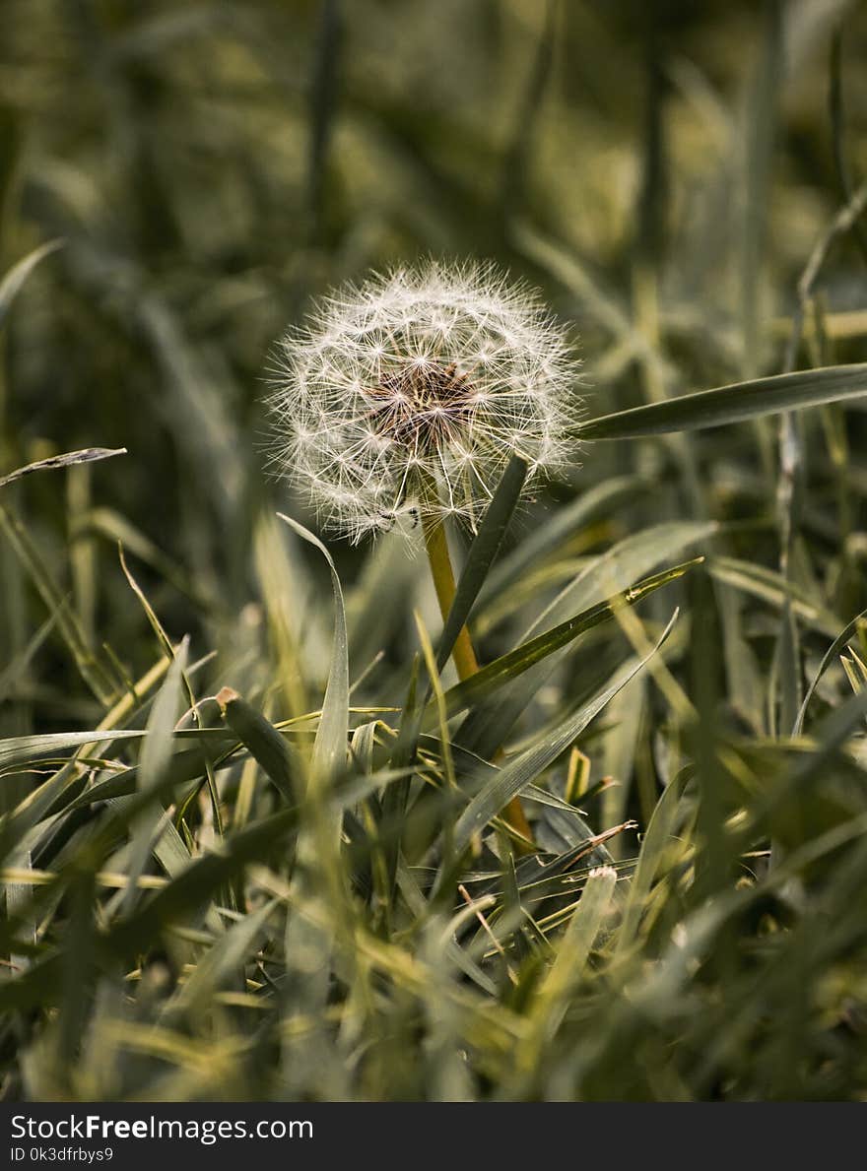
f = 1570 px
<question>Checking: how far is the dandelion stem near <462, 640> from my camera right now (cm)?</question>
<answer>about 22.0 cm</answer>
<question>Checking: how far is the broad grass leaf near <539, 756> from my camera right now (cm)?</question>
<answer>about 21.8 cm</answer>
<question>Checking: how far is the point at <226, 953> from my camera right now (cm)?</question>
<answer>about 19.9 cm</answer>
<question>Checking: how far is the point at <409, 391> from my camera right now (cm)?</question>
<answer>about 20.6 cm</answer>
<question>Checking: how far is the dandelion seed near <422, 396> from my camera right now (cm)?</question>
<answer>about 20.6 cm</answer>
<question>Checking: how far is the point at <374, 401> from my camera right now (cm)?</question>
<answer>about 20.9 cm</answer>
